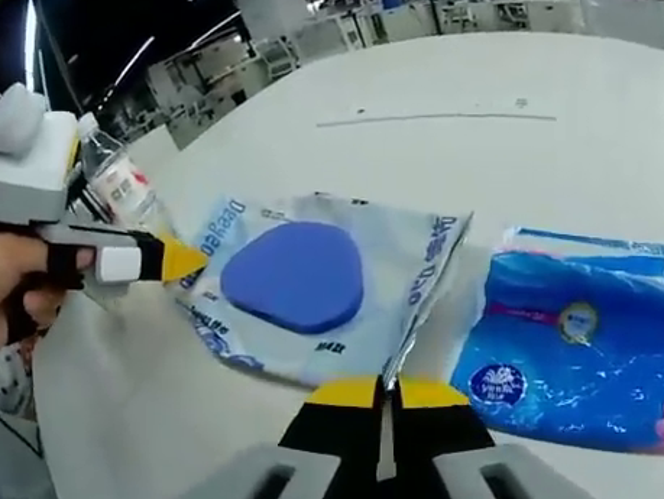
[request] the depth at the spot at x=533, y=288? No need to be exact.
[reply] Its depth is about 94 mm.
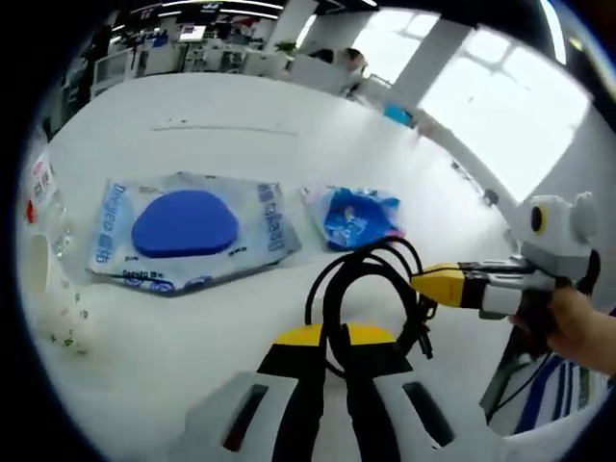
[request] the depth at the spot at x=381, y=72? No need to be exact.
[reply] Its depth is about 2376 mm.
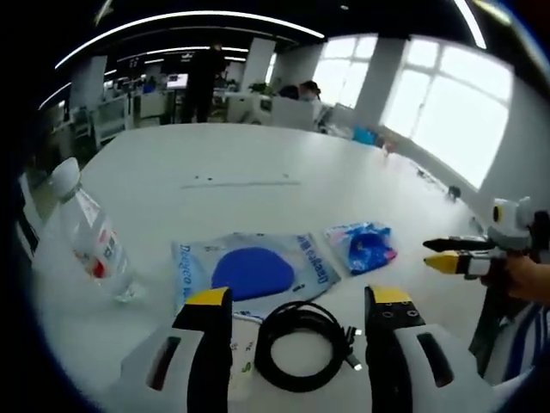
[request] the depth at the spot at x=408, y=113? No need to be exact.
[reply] Its depth is about 1838 mm.
